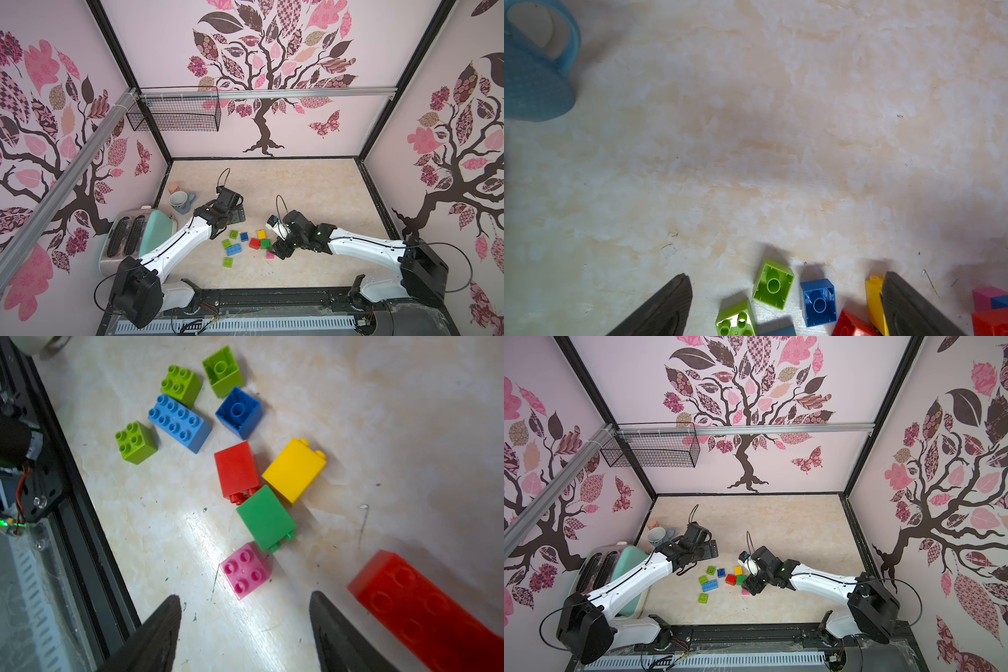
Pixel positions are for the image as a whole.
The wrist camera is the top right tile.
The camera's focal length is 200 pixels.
- Fingertips to the lime brick at (x=773, y=284), what's the distance in cm?
- It measures 11.5 cm.
